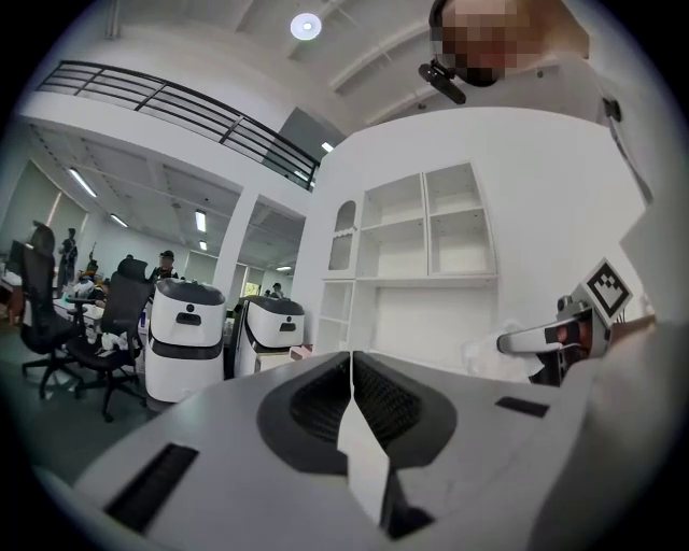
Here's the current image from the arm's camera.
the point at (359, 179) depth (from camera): 1657 mm
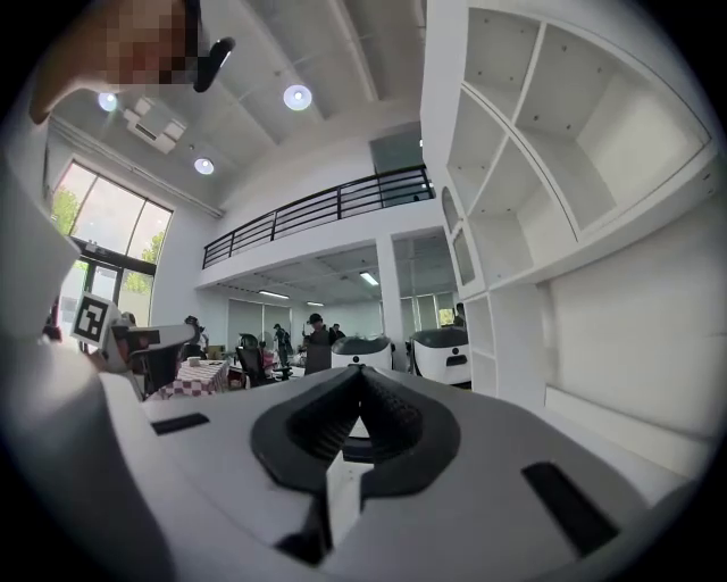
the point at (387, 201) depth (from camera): 2639 mm
